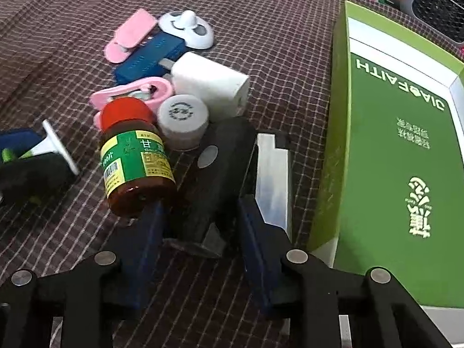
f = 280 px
[request] need width of the round white cap
A: 1.6 in
B: 1.0 in
C: 2.5 in
[reply] B
[request] How far is the round white cap from where the picture was taken?
A: 9.0 in
B: 5.6 in
[reply] B
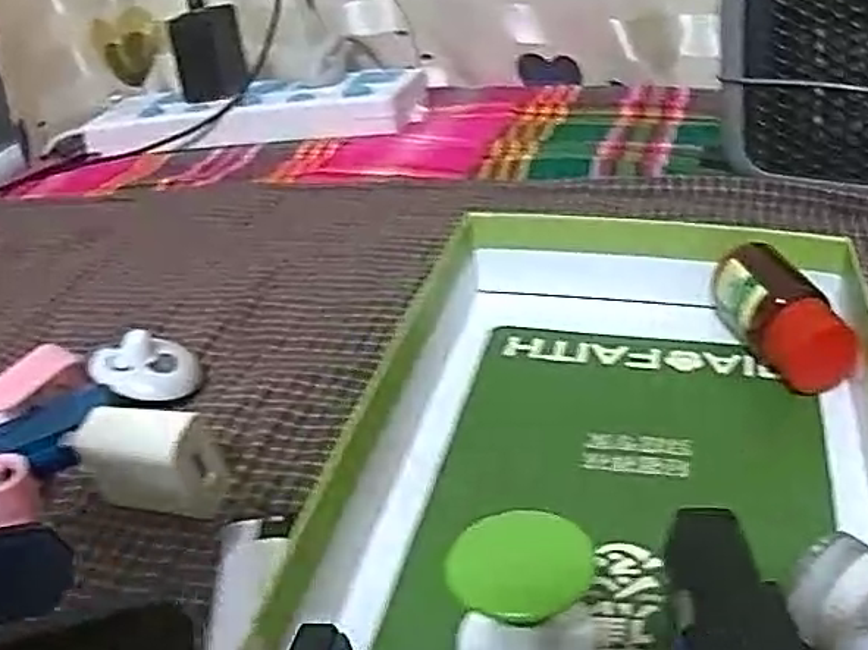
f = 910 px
[request] need width of the bottle at column 764, row 295
I need it in inches.
[reply] 1.2 in
[request] How far is the bottle at column 764, row 295 from where the picture was taken?
A: 18.4 in
B: 11.3 in
[reply] B
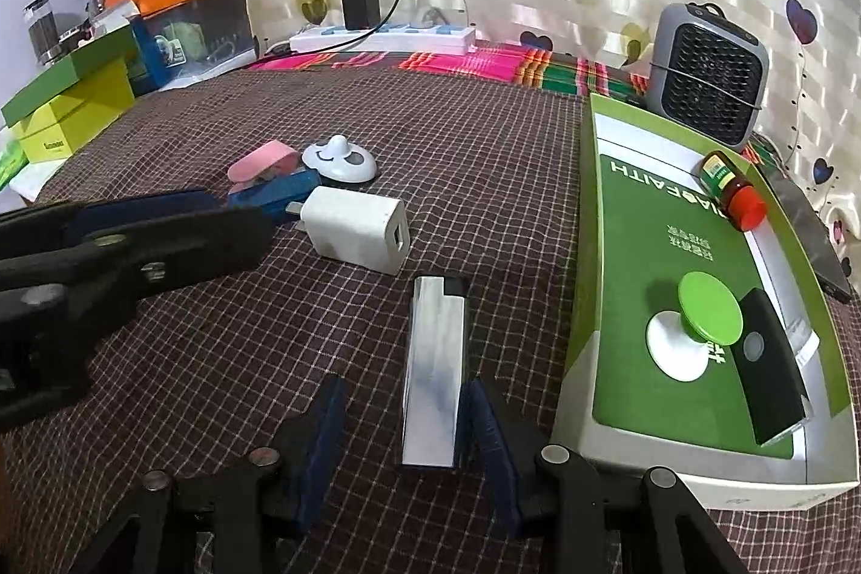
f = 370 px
[request] need width of the silver lighter
A: 1.6 in
B: 0.8 in
[reply] B
[request] How far is the silver lighter from where the picture was taken?
A: 4.7 in
B: 9.4 in
[reply] A
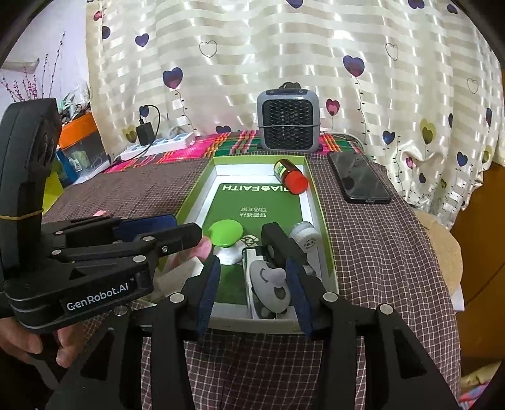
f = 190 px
[request] need width of the round green lid
A: 0.6 in
B: 2.4 in
C: 4.9 in
D: 1.2 in
[reply] D
[request] How far is the grey little heater from where the picture was taken?
A: 3.5 in
B: 22.9 in
C: 12.2 in
D: 6.5 in
[reply] C
